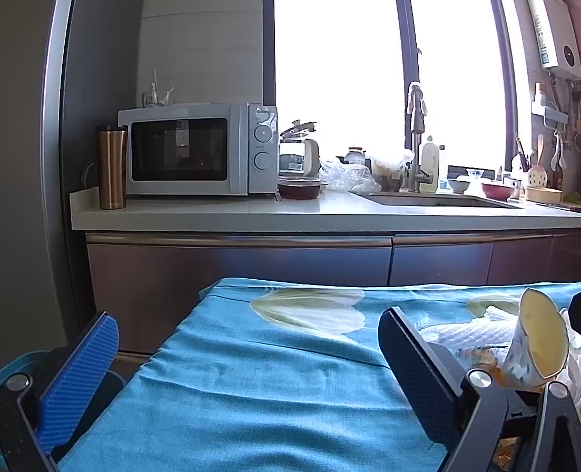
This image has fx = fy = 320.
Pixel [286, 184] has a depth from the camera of 92.7 cm.
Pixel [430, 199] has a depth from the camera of 121.1 cm.
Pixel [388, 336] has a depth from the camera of 10.7 cm.
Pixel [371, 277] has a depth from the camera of 74.8 cm.
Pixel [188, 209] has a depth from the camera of 69.9 cm.
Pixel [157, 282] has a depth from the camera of 68.2 cm.
